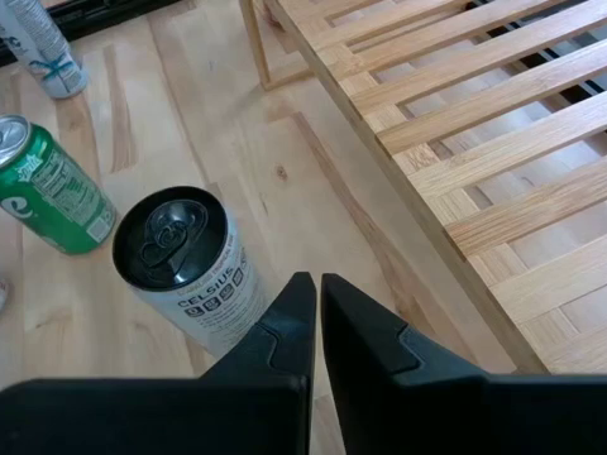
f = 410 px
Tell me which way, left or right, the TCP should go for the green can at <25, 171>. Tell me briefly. I'd say left.
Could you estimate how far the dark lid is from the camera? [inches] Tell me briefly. 7.5 inches.
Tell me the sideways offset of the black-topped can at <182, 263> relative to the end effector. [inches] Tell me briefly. Just about 2.2 inches to the left.
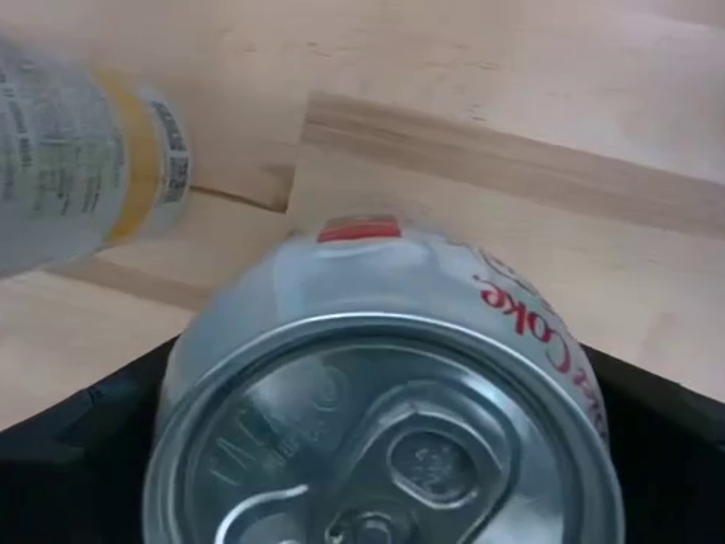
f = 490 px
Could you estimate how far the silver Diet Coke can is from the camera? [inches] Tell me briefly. 2.7 inches.
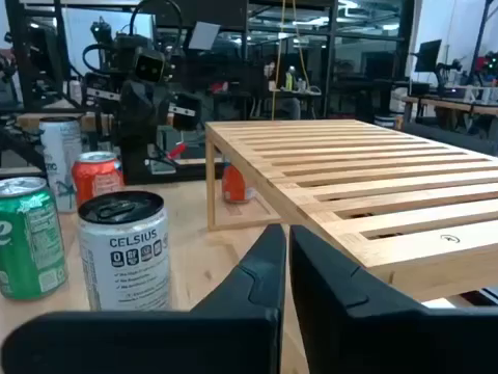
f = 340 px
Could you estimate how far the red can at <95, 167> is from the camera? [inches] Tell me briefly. 17.8 inches.
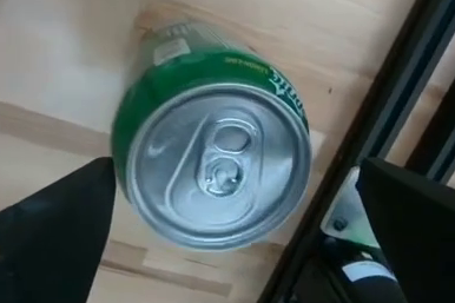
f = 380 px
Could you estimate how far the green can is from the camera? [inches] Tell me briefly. 4.3 inches.
